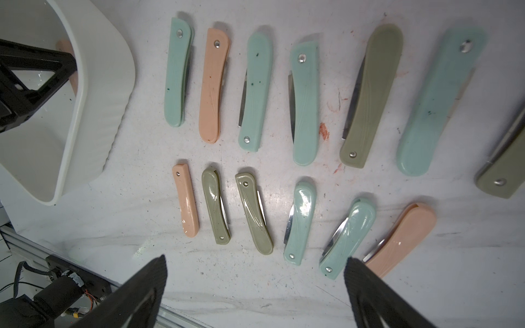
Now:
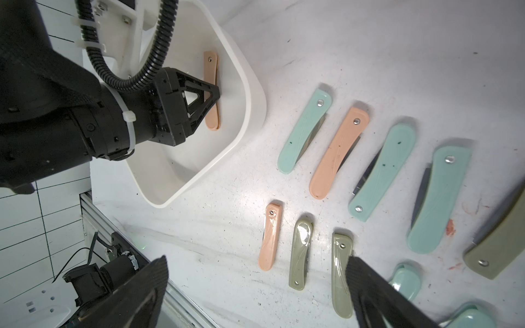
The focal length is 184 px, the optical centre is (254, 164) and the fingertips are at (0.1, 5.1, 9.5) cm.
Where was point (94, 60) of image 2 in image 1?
out of view
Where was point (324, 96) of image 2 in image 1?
[181, 24]
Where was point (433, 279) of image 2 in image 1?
[326, 187]
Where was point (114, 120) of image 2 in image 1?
out of view
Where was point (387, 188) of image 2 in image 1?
[264, 109]
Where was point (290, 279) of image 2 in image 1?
[215, 236]
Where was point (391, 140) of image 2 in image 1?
[250, 54]
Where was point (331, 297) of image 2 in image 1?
[252, 239]
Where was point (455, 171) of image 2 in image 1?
[309, 69]
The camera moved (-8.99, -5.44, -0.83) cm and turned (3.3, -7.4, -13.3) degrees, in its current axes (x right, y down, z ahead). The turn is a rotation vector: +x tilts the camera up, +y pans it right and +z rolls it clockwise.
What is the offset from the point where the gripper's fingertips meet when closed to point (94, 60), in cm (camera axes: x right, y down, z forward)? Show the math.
Match in image 1: out of view, so can't triangulate
Estimated depth ≈ 15.1 cm
Right of the camera ≈ -13.2 cm
Down from the camera ≈ -8.0 cm
Offset = (right, down, depth) - fingertips = (-13.2, -8.0, 15.1) - (0.1, 5.1, 9.5) = (-13.3, -13.1, 5.6) cm
Is that point where the fingertips would close? no
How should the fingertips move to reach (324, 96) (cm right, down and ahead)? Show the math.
Match in image 1: (181, 24)
Lens distortion: small
Without the rotation = (181, 24) rotated by (-3.3, 7.4, 13.3) degrees = (240, 34)
Shift in x = 240 - 324 = -84 px
Pixels from centre = 240 - 254 = -14 px
Depth = (focal length × move right - pixels from centre × move ahead) / shift = (184 × (-8.99) - (-14) × (-0.83)) / (-84) = (-1654.16 - 11.62) / (-84) = -1665.78 / (-84) = 19.8 cm
Right of the camera ≈ 7.5 cm
Down from the camera ≈ -6.8 cm
Offset = (right, down, depth) - fingertips = (7.5, -6.8, 19.8) - (0.1, 5.1, 9.5) = (7.4, -11.9, 10.3) cm
Is that point where the fingertips would close? no
